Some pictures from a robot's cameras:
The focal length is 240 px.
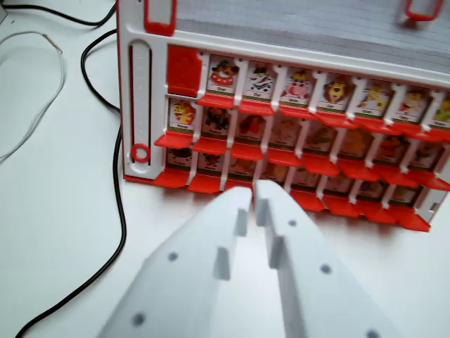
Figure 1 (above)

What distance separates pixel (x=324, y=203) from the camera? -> From where the picture was taken, pixel (x=324, y=203) is about 0.233 meters away.
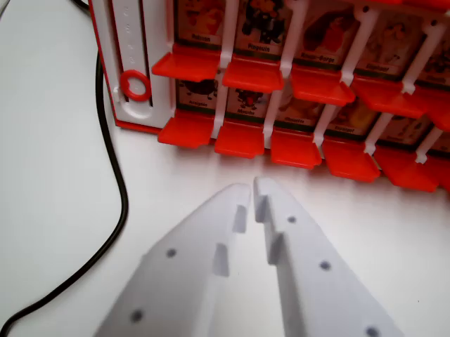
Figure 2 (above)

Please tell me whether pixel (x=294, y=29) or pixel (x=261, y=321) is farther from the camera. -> Looking at pixel (x=294, y=29) and pixel (x=261, y=321), the one further back is pixel (x=261, y=321).
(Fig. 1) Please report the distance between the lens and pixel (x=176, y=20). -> Seen from the camera, pixel (x=176, y=20) lies at a depth of 0.183 meters.
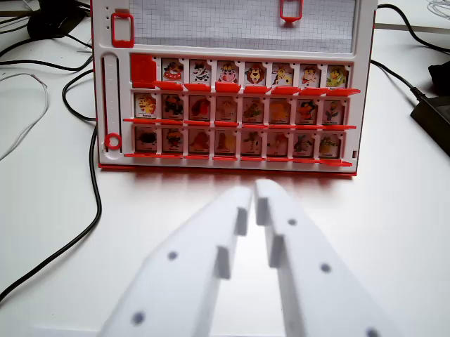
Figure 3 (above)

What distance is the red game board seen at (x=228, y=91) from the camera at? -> The depth of the red game board seen at (x=228, y=91) is 0.269 meters.
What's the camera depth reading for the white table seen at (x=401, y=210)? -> The white table seen at (x=401, y=210) sits 0.273 meters from the camera.
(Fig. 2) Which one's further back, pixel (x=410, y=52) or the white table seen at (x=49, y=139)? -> In terms of distance to the camera, between pixel (x=410, y=52) and the white table seen at (x=49, y=139) the larger belongs to the white table seen at (x=49, y=139).
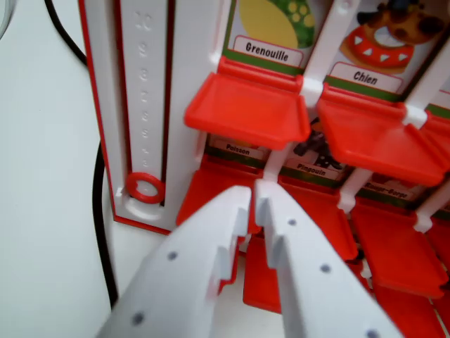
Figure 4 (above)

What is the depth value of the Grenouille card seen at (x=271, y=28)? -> Relative to the camera, the Grenouille card seen at (x=271, y=28) sits at a depth of 0.070 meters.
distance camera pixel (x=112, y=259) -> The camera is separated from pixel (x=112, y=259) by 0.138 meters.
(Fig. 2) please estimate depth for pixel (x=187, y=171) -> Measured from the camera, pixel (x=187, y=171) is 0.171 meters away.
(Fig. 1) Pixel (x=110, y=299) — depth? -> Pixel (x=110, y=299) is at a depth of 0.214 meters.
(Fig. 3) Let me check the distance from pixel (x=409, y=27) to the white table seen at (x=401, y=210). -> A straight line from pixel (x=409, y=27) to the white table seen at (x=401, y=210) would be 0.419 meters long.
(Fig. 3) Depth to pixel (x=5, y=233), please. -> By my estimate, pixel (x=5, y=233) is 0.242 meters from the camera.
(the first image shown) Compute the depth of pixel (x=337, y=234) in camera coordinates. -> The scene depth at pixel (x=337, y=234) is 0.243 meters.
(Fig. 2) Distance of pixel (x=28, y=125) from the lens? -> The photo places pixel (x=28, y=125) at a depth of 0.175 meters.
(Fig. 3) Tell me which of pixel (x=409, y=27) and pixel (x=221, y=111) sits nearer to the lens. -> Between pixel (x=409, y=27) and pixel (x=221, y=111), the one closer to the camera is pixel (x=221, y=111).
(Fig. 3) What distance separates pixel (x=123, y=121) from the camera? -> From where the picture was taken, pixel (x=123, y=121) is about 0.280 meters away.
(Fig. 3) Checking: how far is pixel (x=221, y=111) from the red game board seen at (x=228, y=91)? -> The estimated distance from the red game board seen at (x=228, y=91) to pixel (x=221, y=111) is 0.027 meters.
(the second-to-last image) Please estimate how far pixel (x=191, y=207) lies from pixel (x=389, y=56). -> The distance of pixel (x=191, y=207) from pixel (x=389, y=56) is about 0.483 meters.
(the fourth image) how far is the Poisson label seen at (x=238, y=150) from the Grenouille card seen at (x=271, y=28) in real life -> The segment joining the Grenouille card seen at (x=271, y=28) and the Poisson label seen at (x=238, y=150) has a length of 0.046 meters.
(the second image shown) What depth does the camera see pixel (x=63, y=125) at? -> The distance between the lens and pixel (x=63, y=125) is 0.174 meters.
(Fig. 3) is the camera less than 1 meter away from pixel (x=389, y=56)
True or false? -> True
